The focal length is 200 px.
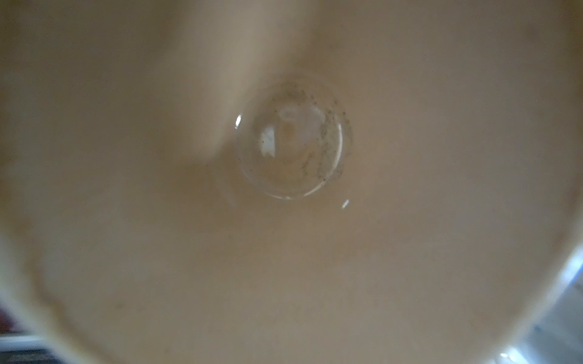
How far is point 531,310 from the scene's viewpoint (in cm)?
5.2

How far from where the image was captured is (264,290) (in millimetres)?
108

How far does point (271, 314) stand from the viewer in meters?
0.10

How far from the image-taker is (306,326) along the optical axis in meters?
0.10

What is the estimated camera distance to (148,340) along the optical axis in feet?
0.19

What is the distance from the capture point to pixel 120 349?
0.182 feet

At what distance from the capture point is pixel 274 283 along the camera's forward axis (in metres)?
0.11

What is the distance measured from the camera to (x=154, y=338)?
0.06m
